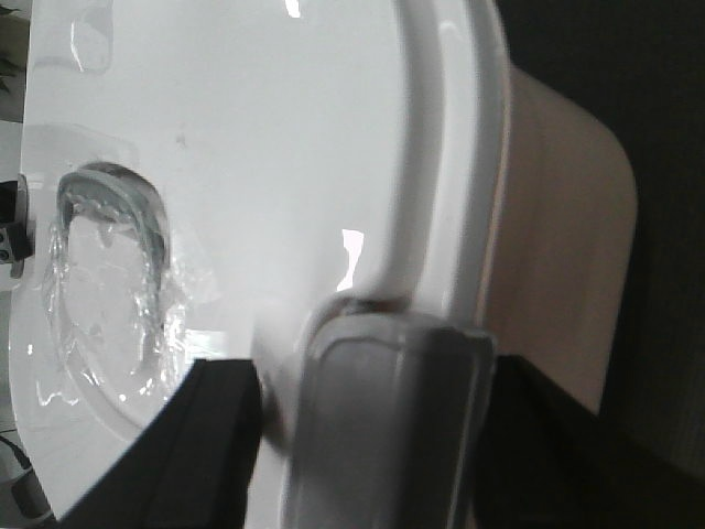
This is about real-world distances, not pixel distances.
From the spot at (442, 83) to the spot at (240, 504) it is 74 millimeters.
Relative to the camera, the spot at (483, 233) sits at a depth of 94 millimeters.
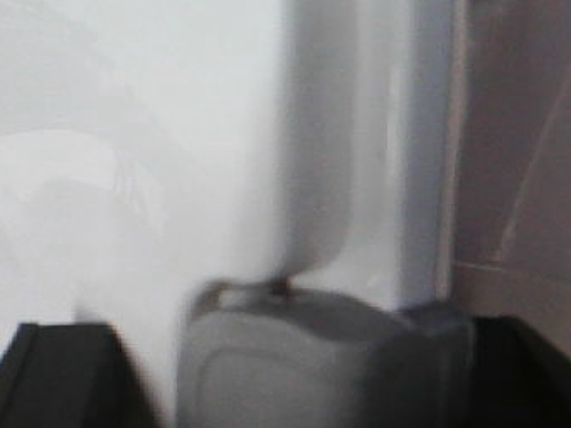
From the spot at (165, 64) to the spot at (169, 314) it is 31 millimeters.
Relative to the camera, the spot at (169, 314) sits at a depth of 103 millimeters.
